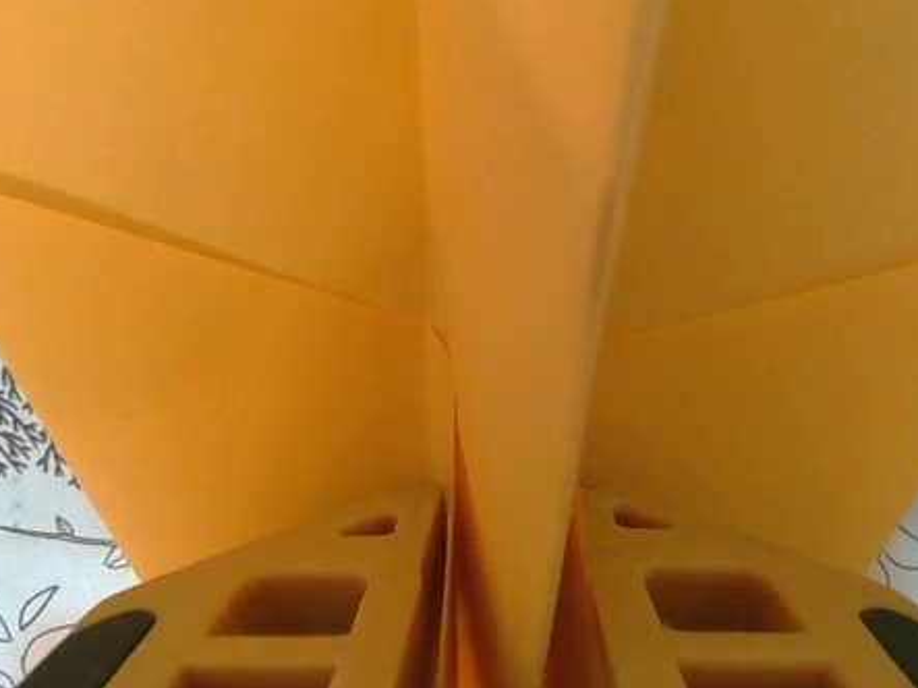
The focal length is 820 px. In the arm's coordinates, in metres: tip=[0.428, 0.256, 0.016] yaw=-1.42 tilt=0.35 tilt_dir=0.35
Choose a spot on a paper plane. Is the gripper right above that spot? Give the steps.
Paper plane: at (519, 81)
Going straight down, the gripper lands at: (504, 521)
Gap right in the image ~ 0.003 m
Gap up in the image ~ 0.048 m
Image right, in the arm's axes = (cos(yaw), sin(yaw)) = (cos(-1.42), sin(-1.42)) = (0.150, -0.989)
Image up, in the arm's axes = (-sin(yaw), cos(yaw)) = (0.989, 0.150)
Move = gap right * image right + gap up * image up = 0.003 * (0.150, -0.989) + 0.048 * (0.989, 0.150) = (0.048, 0.004) m
Goal = tip + move = (0.428, 0.256) + (0.048, 0.004) = (0.476, 0.260) m
Length of the move = sqrt(0.048**2 + 0.004**2) = 0.048 m
Lined up (within 0.02 m)? 0.048 >= 0.02, so no
